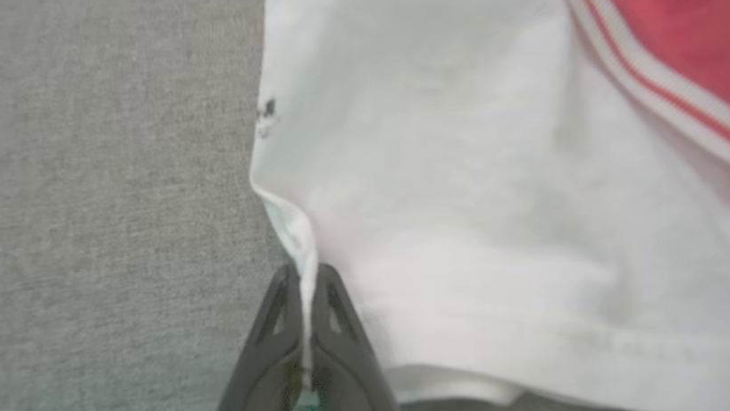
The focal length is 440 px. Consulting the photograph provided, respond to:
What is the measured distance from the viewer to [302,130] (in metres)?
0.10

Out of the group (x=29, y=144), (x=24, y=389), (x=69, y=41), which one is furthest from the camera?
(x=69, y=41)

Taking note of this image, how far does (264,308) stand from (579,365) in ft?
0.21

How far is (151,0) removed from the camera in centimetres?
15.2

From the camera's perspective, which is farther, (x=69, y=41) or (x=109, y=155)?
(x=69, y=41)

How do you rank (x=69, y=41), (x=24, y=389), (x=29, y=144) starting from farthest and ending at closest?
(x=69, y=41), (x=29, y=144), (x=24, y=389)

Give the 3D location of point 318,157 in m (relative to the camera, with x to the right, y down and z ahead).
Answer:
(-0.011, -0.012, 0.107)

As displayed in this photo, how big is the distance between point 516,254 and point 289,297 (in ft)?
0.17

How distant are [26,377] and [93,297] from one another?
0.02 m

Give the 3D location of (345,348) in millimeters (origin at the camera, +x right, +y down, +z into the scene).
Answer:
(-3, 25, 76)

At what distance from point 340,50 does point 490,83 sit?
1.38 inches

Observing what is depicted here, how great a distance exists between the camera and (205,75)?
5.22 inches

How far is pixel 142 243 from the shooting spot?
4.01 inches

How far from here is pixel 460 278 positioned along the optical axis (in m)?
0.10

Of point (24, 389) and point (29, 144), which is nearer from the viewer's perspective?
point (24, 389)

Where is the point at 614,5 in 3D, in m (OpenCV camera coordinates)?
(0.062, -0.050, 0.120)

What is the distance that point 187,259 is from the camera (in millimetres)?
101

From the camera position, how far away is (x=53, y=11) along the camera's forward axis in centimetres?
14.8

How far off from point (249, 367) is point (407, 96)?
7.1 centimetres

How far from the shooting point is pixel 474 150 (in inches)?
4.16

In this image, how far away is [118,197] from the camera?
108 millimetres

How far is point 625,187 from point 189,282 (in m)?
0.10

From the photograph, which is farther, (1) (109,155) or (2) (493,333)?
(1) (109,155)
